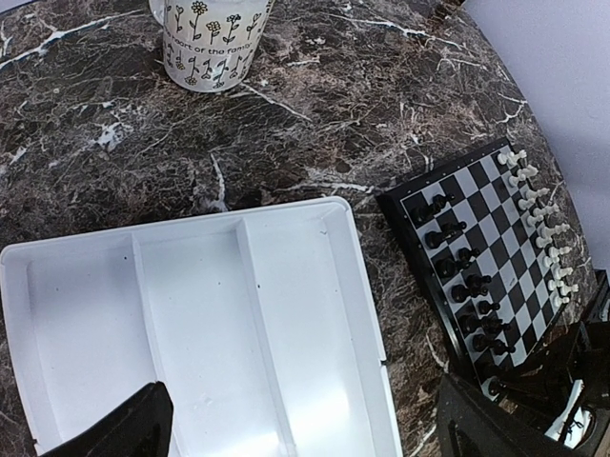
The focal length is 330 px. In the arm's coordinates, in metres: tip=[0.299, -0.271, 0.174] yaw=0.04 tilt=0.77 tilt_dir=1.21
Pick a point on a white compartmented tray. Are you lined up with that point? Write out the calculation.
White compartmented tray: at (242, 308)
Where the gripper would land, going straight down: (230, 355)
Gap right in the image: about 0.009 m
Gap up in the image: about 0.037 m
Image right, in the arm's axes = (cos(yaw), sin(yaw)) = (cos(0.04), sin(0.04)) = (0.999, 0.040)
Image up, in the arm's axes = (-sin(yaw), cos(yaw)) = (-0.040, 0.999)
Move = gap right * image right + gap up * image up = 0.009 * (0.999, 0.040) + 0.037 * (-0.040, 0.999) = (0.008, 0.037) m
Target = tip + move = (0.299, -0.271) + (0.008, 0.037) = (0.307, -0.234) m
Length of the move = sqrt(0.008^2 + 0.037^2) = 0.038 m
Lined up (within 0.02 m)? 0.038 >= 0.02, so no
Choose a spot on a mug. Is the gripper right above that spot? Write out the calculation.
Mug: at (211, 35)
Where the gripper would land, going straight down: (230, 355)
Gap right in the image: about -0.039 m
Gap up in the image: about 0.224 m
Image right, in the arm's axes = (cos(yaw), sin(yaw)) = (cos(0.04), sin(0.04)) = (0.999, 0.040)
Image up, in the arm's axes = (-sin(yaw), cos(yaw)) = (-0.040, 0.999)
Move = gap right * image right + gap up * image up = -0.039 * (0.999, 0.040) + 0.224 * (-0.040, 0.999) = (-0.048, 0.222) m
Target = tip + move = (0.299, -0.271) + (-0.048, 0.222) = (0.251, -0.049) m
Length of the move = sqrt((-0.048)^2 + 0.222^2) = 0.227 m
Lined up (within 0.02 m)? 0.227 >= 0.02, so no
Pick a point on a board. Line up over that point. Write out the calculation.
Board: at (498, 230)
Where the gripper would land, going straight down: (230, 355)
Gap right in the image: about 0.312 m
Gap up in the image: about 0.117 m
Image right, in the arm's axes = (cos(yaw), sin(yaw)) = (cos(0.04), sin(0.04)) = (0.999, 0.040)
Image up, in the arm's axes = (-sin(yaw), cos(yaw)) = (-0.040, 0.999)
Move = gap right * image right + gap up * image up = 0.312 * (0.999, 0.040) + 0.117 * (-0.040, 0.999) = (0.307, 0.129) m
Target = tip + move = (0.299, -0.271) + (0.307, 0.129) = (0.606, -0.142) m
Length of the move = sqrt(0.307^2 + 0.129^2) = 0.333 m
Already lined up (within 0.02 m)? 0.333 >= 0.02, so no
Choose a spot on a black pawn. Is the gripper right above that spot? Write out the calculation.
Black pawn: at (486, 307)
Where the gripper would land, going straight down: (230, 355)
Gap right in the image: about 0.261 m
Gap up in the image: about 0.028 m
Image right, in the arm's axes = (cos(yaw), sin(yaw)) = (cos(0.04), sin(0.04)) = (0.999, 0.040)
Image up, in the arm's axes = (-sin(yaw), cos(yaw)) = (-0.040, 0.999)
Move = gap right * image right + gap up * image up = 0.261 * (0.999, 0.040) + 0.028 * (-0.040, 0.999) = (0.260, 0.038) m
Target = tip + move = (0.299, -0.271) + (0.260, 0.038) = (0.559, -0.233) m
Length of the move = sqrt(0.260^2 + 0.038^2) = 0.263 m
Lined up (within 0.02 m)? 0.263 >= 0.02, so no
